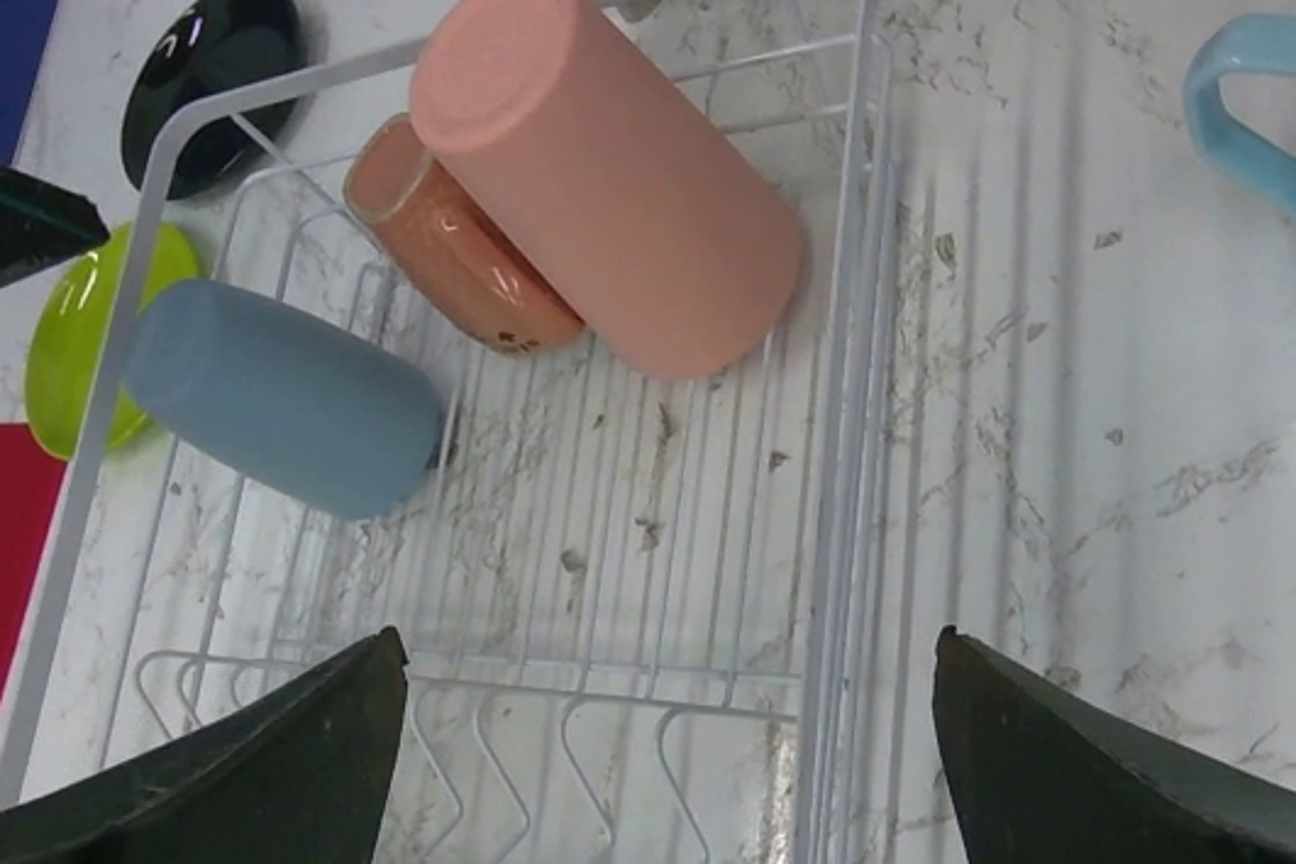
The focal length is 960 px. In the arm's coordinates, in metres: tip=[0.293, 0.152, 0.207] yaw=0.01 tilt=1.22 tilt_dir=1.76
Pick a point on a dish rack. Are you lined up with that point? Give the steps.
Dish rack: at (626, 586)
Going straight down, the gripper lands at: (932, 750)
Gap right in the image ≈ -0.114 m
Gap up in the image ≈ 0.069 m
Image right, in the arm's axes = (cos(yaw), sin(yaw)) = (cos(0.01), sin(0.01)) = (1.000, 0.010)
Image up, in the arm's axes = (-sin(yaw), cos(yaw)) = (-0.010, 1.000)
Move = gap right * image right + gap up * image up = -0.114 * (1.000, 0.010) + 0.069 * (-0.010, 1.000) = (-0.115, 0.068) m
Target = tip + move = (0.293, 0.152) + (-0.115, 0.068) = (0.178, 0.220) m
Distance to move = sqrt((-0.115)^2 + 0.068^2) = 0.134 m
Lined up (within 0.02 m)? 0.134 >= 0.02, so no
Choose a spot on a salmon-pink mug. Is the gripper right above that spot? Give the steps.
Salmon-pink mug: at (572, 140)
Going straight down, the gripper lands at: (932, 750)
Gap right in the image ≈ -0.053 m
Gap up in the image ≈ 0.157 m
Image right, in the arm's axes = (cos(yaw), sin(yaw)) = (cos(0.01), sin(0.01)) = (1.000, 0.010)
Image up, in the arm's axes = (-sin(yaw), cos(yaw)) = (-0.010, 1.000)
Move = gap right * image right + gap up * image up = -0.053 * (1.000, 0.010) + 0.157 * (-0.010, 1.000) = (-0.055, 0.156) m
Target = tip + move = (0.293, 0.152) + (-0.055, 0.156) = (0.238, 0.308) m
Distance to move = sqrt((-0.055)^2 + 0.156^2) = 0.165 m
Lined up (within 0.02 m)? 0.165 >= 0.02, so no
